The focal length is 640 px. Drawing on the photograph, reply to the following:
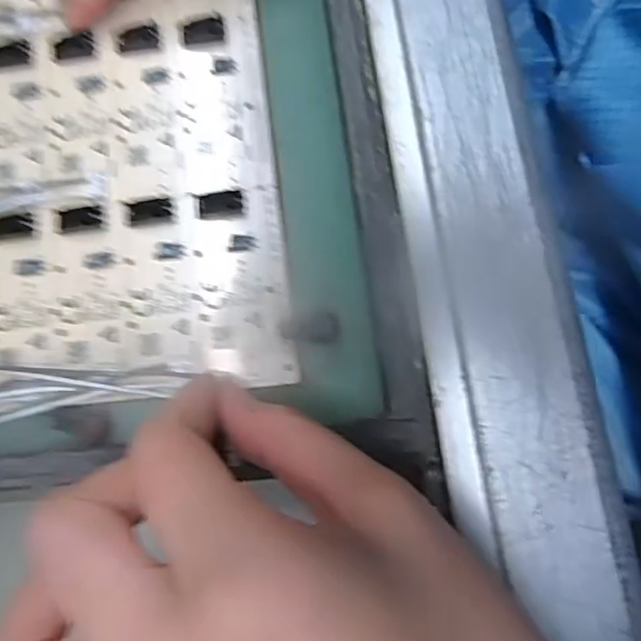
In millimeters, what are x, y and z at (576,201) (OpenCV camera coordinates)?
(150, -77, 402)

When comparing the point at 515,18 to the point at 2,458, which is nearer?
the point at 2,458

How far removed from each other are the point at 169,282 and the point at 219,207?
0.100ft

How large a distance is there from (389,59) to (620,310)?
25.1 cm

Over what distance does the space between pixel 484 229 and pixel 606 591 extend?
0.340ft

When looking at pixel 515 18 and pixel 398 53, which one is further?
pixel 515 18

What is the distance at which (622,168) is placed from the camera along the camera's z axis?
12.09 inches

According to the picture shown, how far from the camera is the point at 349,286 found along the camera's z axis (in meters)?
0.217

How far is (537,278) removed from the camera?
0.212 metres

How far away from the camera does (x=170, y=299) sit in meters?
0.211

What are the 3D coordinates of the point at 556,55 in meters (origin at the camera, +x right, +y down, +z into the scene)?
(0.149, -0.173, 0.407)

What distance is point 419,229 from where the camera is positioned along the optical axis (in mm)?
218

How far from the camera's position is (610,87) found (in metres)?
0.311

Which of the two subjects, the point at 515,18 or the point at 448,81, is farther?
the point at 515,18

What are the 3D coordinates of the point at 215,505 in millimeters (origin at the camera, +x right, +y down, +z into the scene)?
(-23, 36, 142)

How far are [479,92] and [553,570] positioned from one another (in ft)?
0.469

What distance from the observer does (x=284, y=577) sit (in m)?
0.133

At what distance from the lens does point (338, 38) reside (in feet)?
0.693

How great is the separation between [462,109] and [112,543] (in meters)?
0.164

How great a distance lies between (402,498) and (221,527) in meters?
0.049

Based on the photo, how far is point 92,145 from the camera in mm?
210
